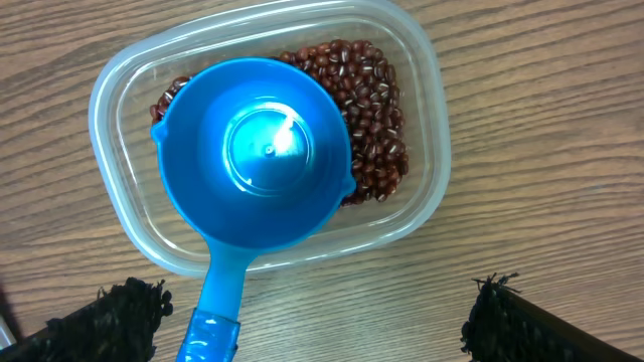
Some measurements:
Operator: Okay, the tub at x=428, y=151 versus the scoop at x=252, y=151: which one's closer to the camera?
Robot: the tub
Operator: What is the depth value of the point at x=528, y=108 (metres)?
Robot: approximately 0.216 m
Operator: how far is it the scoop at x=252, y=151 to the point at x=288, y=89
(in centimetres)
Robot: approximately 4.3 cm
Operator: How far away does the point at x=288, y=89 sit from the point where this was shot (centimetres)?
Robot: approximately 15.8 cm
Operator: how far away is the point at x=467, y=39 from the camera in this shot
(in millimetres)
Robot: approximately 205 mm
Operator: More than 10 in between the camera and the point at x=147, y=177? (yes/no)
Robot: no
